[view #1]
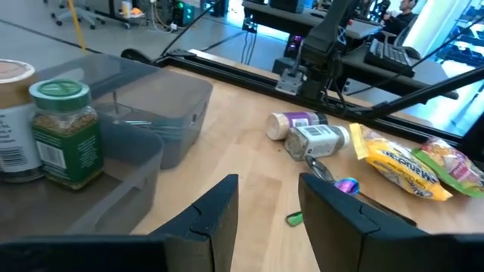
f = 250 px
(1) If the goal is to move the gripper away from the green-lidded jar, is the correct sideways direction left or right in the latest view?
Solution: right
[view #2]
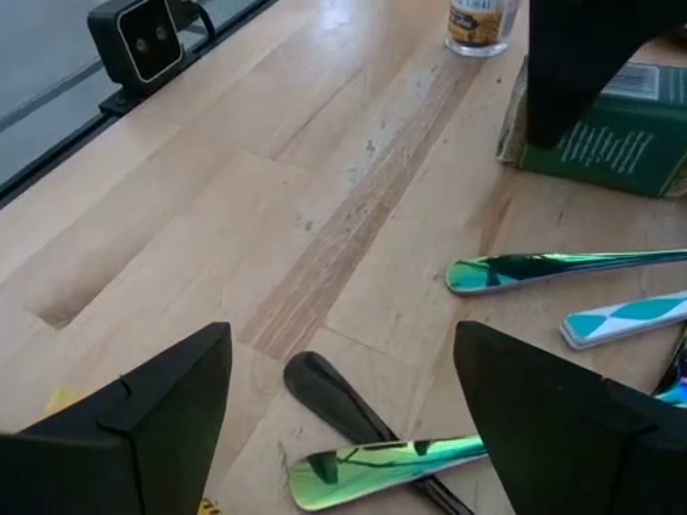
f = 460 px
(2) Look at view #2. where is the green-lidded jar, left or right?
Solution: right
